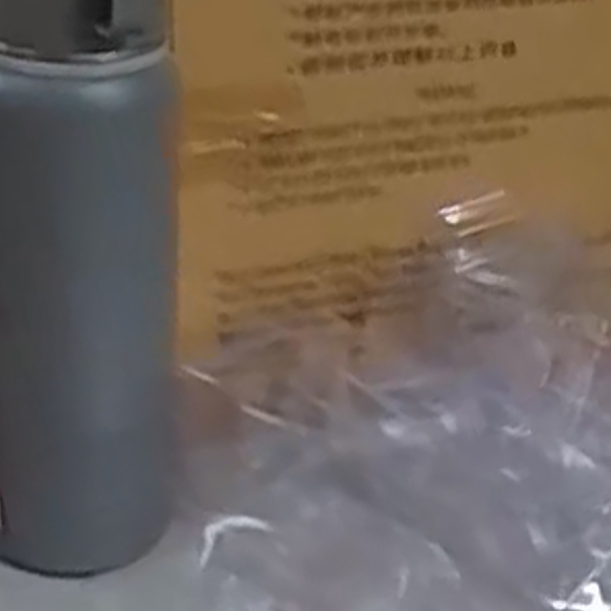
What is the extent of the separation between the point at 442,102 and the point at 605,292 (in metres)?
0.138

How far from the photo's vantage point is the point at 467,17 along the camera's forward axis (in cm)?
61.9

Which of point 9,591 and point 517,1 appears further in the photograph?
point 517,1

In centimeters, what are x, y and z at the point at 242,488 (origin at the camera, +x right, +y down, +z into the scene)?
(-2.9, 8.4, 62.8)

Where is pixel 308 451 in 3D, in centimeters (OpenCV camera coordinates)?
(0.2, 6.7, 62.5)

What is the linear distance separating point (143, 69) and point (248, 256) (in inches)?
6.22

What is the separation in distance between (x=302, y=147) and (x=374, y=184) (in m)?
0.045

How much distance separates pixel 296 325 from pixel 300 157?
0.083 m

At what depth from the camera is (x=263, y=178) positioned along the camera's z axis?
0.615 m

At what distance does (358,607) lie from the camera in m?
0.554

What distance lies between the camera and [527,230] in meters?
0.672

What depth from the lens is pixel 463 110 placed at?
0.641 meters

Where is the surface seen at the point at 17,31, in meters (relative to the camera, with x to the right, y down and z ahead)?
(-0.106, -0.100, 0.482)

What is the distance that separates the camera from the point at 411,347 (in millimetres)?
655

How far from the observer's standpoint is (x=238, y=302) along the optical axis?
25.08 inches

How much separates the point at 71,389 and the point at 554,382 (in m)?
0.217

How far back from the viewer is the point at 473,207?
66.1 cm

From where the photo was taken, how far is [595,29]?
643mm

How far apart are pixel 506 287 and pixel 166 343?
179 mm

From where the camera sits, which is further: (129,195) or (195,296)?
(195,296)
